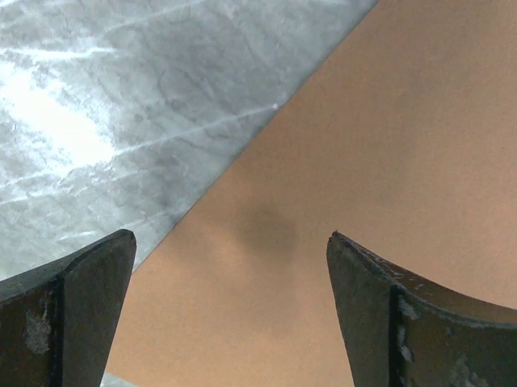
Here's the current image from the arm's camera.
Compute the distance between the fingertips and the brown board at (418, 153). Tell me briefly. It's 11.3 cm.
